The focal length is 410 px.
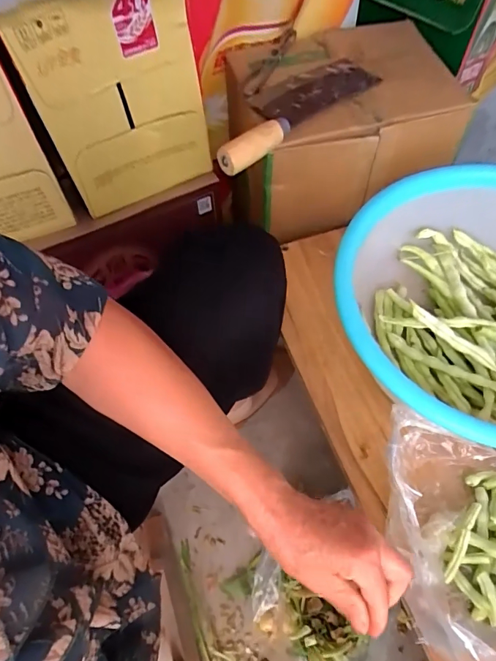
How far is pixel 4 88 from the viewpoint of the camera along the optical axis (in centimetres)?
54.0

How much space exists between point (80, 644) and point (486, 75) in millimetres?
1055

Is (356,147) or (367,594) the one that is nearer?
(367,594)

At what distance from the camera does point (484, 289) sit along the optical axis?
0.57 metres

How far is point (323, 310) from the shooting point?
598mm

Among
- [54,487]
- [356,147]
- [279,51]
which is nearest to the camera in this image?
[54,487]

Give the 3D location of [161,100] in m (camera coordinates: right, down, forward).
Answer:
(-0.113, -0.292, 0.643)

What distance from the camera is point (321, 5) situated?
709 mm

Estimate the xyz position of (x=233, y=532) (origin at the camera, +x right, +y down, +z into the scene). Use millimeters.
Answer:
(-26, 368, 683)

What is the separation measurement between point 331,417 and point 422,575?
7.81 inches

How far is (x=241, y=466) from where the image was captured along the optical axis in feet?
0.98

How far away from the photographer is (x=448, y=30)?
2.250 ft

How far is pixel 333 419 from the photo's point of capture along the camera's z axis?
0.49 m

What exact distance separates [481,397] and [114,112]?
591mm

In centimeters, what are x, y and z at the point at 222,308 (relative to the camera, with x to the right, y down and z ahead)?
(-2.5, -1.5, 44.7)

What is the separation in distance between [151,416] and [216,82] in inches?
23.42

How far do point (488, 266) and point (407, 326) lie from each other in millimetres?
152

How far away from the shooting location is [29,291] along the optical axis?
0.908 feet

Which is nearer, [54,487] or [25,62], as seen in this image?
[54,487]

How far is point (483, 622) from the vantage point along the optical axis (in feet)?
1.15

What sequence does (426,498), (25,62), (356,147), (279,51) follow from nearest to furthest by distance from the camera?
1. (426,498)
2. (25,62)
3. (356,147)
4. (279,51)

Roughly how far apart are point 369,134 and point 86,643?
631mm
